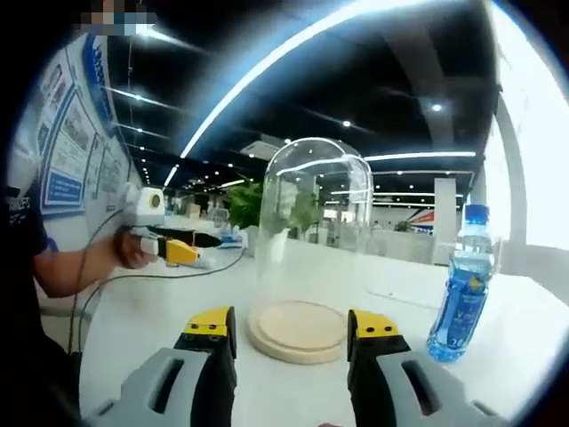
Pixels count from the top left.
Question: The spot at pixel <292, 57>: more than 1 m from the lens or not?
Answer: yes

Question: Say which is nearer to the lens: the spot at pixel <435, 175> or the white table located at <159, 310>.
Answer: That would be the white table located at <159, 310>.

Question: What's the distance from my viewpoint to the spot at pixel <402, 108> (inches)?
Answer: It's roughly 87.5 in from the lens.

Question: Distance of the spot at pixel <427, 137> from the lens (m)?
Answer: 2.660 m from the camera.

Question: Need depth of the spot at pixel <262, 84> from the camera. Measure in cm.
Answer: 227.9 cm or so.

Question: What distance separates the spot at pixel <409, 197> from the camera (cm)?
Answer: 448.6 cm, roughly.

